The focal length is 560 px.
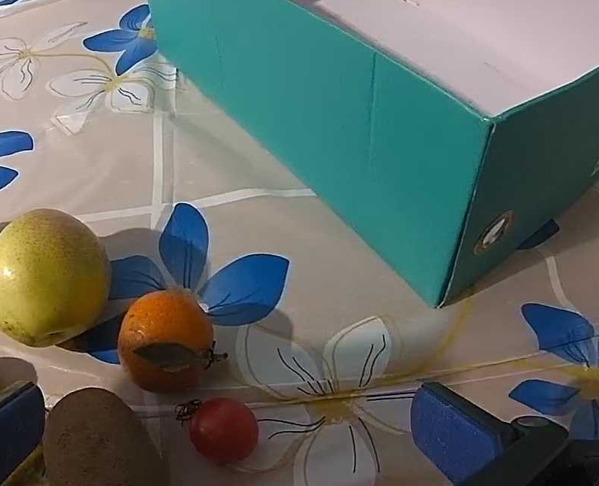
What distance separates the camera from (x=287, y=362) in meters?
0.24

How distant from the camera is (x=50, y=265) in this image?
0.22 meters

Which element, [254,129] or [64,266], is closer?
[64,266]

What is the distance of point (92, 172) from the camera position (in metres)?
0.32

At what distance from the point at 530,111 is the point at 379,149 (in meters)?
0.07

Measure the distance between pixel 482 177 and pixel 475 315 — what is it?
0.273ft

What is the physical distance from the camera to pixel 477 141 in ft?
0.59

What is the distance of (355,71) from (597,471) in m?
0.18

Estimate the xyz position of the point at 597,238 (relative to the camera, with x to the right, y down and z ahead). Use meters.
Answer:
(0.166, -0.003, 0.280)

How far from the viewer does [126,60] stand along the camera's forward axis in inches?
15.43

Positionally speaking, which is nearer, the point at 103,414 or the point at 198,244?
the point at 103,414

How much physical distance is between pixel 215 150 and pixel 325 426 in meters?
0.18

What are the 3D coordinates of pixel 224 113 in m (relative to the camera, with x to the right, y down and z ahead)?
(-0.046, -0.082, 0.347)

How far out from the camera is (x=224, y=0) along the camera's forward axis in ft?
0.87

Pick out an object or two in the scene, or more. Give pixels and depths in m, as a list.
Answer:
- kiwi [102, 469]: 0.180 m
- empty teal box [371, 107]: 0.224 m
- tomato [223, 429]: 0.204 m

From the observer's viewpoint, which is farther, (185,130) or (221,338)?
(185,130)

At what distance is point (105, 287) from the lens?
238 millimetres

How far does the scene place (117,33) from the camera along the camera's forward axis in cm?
42.4
